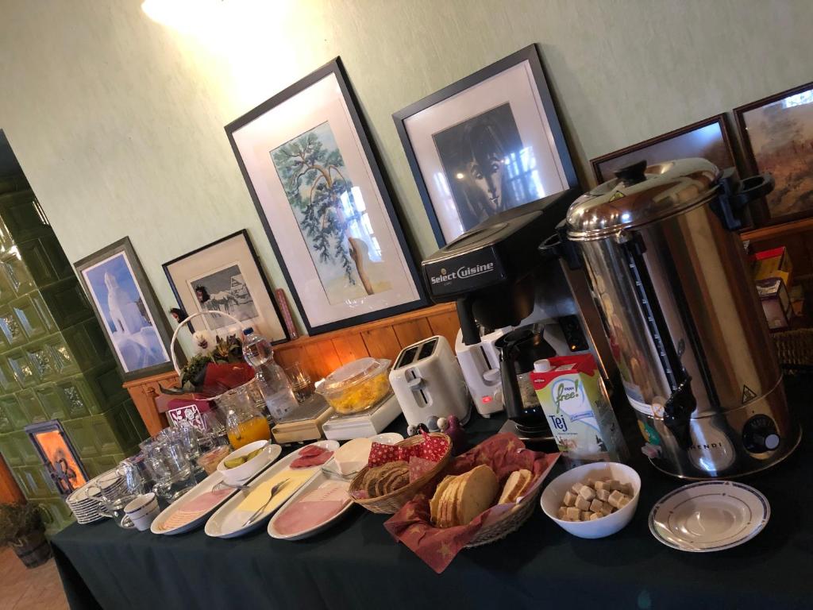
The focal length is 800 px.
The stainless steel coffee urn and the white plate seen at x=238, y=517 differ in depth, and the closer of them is the stainless steel coffee urn.
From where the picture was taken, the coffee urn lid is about 1.0 m away.
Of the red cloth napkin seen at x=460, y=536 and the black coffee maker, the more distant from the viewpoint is the black coffee maker.
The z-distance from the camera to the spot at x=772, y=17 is 1.3 m.
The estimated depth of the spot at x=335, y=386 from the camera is 1.8 m.
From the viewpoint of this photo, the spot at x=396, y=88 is 1.7 m away.
